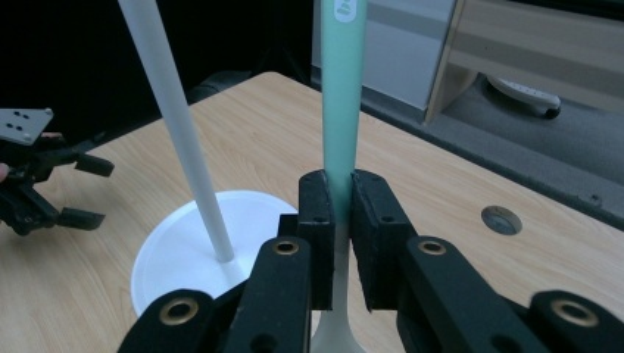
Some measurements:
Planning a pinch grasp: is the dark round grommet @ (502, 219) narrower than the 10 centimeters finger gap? yes
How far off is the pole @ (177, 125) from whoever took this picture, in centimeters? roughly 22.9 centimeters
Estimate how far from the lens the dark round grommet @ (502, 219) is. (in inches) roughly 16.5 inches
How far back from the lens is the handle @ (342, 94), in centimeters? roughly 8.7 centimeters
